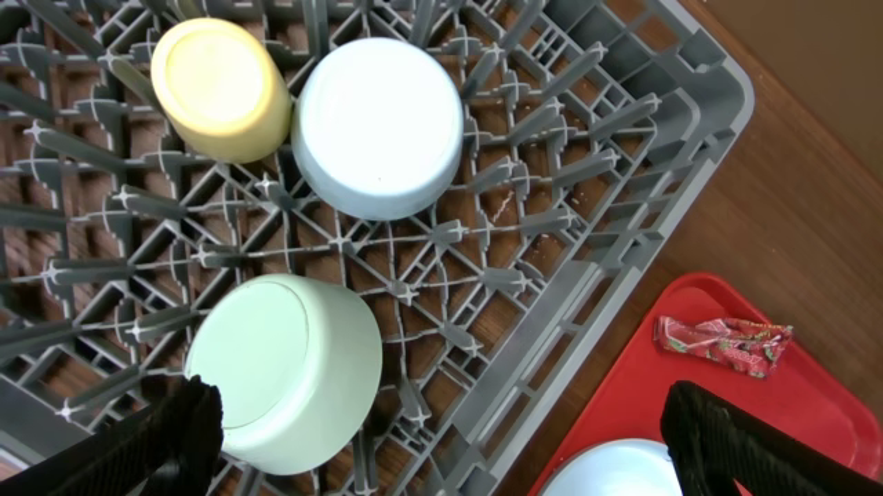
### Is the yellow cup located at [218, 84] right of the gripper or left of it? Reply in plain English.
I'd say left.

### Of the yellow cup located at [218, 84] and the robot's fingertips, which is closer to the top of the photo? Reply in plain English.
The yellow cup located at [218, 84] is closer to the top edge than the robot's fingertips.

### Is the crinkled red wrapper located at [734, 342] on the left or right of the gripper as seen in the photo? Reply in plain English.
Hmm, right.

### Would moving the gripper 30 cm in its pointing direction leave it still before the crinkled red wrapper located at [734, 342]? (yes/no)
No.

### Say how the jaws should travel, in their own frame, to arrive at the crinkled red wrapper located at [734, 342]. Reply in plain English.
The gripper should go 26.7 cm right, 18.2 cm down and 25.5 cm forward.

